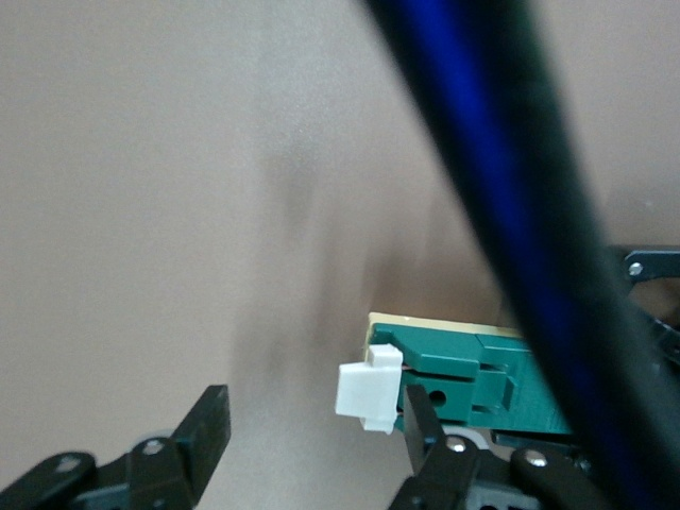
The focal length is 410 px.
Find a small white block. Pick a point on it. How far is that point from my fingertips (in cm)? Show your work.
Where the fingertips would meet: at (315, 406), depth: about 16.4 cm
Small white block: at (367, 397), depth: about 17.8 cm
Forward = object depth - fingertip depth = 17.8 - 16.4 = 1.4 cm
Right of the fingertips: about 2.1 cm
Down from the fingertips: about 0.1 cm
Distance = sqrt(forward^2 + right^2 + down^2) = sqrt(1.4^2 + 2.1^2 + 0.1^2) = 2.5 cm
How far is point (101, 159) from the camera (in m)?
0.210
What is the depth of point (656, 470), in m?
0.176
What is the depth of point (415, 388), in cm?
14.9
